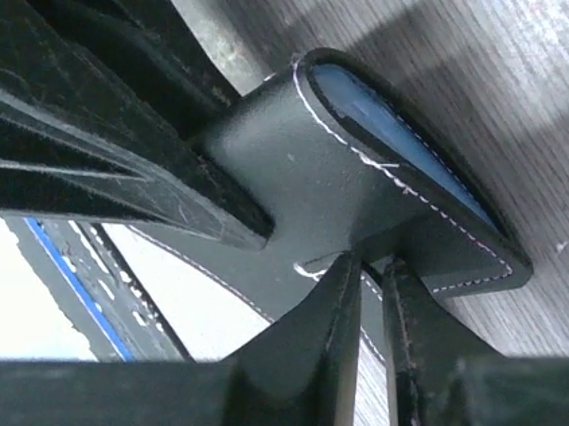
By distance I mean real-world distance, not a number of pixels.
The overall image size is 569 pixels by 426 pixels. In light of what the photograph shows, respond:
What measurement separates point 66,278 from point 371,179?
27.6 centimetres

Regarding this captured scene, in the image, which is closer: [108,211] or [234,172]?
[234,172]

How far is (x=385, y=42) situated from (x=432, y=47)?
1.3 centimetres

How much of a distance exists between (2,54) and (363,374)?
0.499 feet

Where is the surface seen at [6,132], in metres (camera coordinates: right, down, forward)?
(-0.060, -0.018, 0.138)

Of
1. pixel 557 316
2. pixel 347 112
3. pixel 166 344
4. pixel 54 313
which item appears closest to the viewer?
pixel 347 112

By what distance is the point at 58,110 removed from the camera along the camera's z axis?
11.3 cm

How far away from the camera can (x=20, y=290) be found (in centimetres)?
42.9

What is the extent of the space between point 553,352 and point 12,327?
1.461ft

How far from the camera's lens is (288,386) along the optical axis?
2.66 inches

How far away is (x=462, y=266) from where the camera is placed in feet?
0.437

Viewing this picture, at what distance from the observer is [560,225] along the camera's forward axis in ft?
0.413

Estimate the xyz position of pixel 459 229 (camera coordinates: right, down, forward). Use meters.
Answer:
(0.038, 0.004, 0.124)

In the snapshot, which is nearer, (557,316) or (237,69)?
(557,316)

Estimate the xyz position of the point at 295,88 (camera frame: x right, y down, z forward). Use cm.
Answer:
(0.2, -2.3, 11.0)

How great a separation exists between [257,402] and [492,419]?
0.058 ft

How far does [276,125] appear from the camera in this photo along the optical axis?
0.120 metres

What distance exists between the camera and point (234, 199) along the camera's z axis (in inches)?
5.72

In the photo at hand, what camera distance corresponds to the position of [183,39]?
5.42 inches

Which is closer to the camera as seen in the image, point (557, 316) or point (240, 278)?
point (557, 316)

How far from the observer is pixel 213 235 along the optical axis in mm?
159

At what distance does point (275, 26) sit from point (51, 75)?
0.066m

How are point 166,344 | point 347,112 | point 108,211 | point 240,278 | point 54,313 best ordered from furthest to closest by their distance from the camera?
1. point 54,313
2. point 166,344
3. point 240,278
4. point 108,211
5. point 347,112
